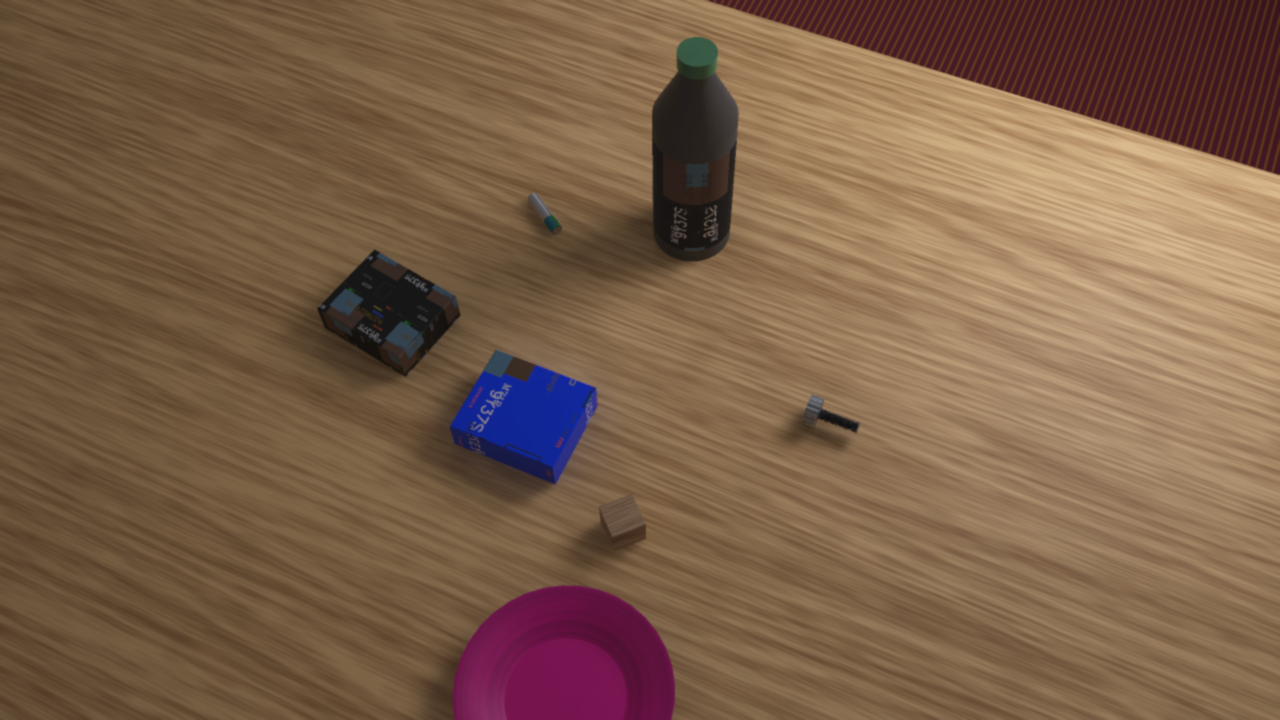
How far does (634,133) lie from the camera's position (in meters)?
1.134

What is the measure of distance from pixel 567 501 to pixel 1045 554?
35.5cm

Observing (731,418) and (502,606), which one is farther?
(731,418)

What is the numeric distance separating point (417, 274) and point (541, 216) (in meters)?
0.125

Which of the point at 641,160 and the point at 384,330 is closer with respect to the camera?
the point at 384,330

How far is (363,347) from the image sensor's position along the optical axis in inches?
39.56

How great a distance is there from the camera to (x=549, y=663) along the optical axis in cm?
86.8

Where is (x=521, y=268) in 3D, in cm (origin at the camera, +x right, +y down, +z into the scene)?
(-10.1, -7.8, 105.5)

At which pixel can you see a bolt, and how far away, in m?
[826,416], 0.957 m

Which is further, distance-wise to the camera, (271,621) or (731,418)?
(731,418)

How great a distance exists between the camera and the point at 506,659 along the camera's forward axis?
2.843ft

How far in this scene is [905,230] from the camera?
107.0cm

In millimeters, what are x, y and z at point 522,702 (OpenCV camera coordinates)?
(-81, 236, 854)

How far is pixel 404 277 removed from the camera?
101.5 centimetres

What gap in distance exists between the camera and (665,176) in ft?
3.202

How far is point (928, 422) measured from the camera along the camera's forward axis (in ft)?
3.182

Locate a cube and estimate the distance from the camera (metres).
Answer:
[622,522], 0.900 metres

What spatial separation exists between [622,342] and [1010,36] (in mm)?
1791

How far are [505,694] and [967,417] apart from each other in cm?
41.2
